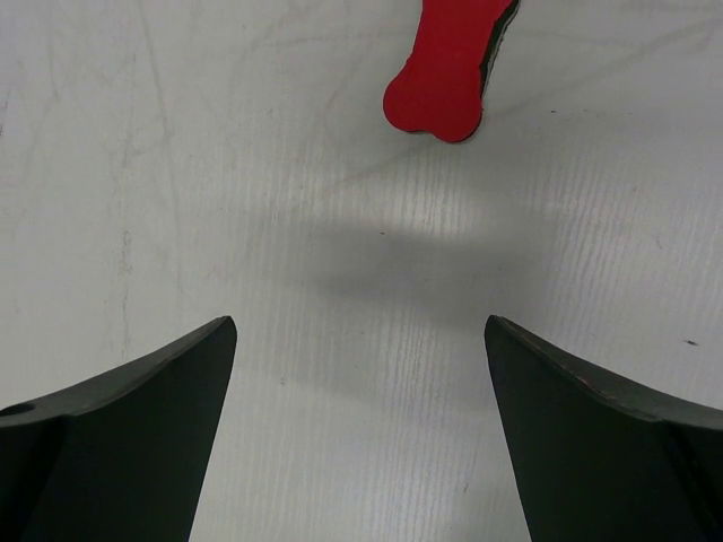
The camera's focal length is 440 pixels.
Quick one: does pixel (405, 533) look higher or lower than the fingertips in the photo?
lower
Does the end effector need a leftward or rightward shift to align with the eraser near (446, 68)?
right
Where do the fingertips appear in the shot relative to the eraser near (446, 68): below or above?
below
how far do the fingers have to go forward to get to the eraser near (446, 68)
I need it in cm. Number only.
9.2
